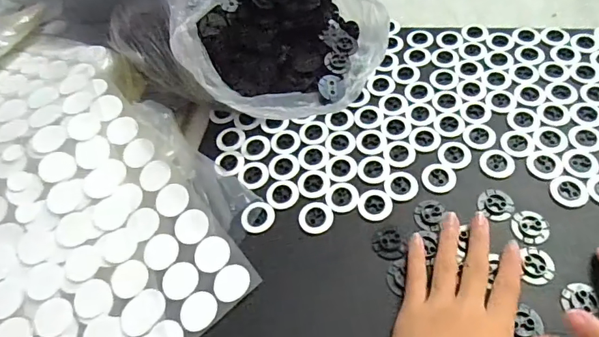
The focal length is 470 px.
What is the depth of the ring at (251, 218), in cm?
39.8
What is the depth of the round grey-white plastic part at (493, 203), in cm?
38.4
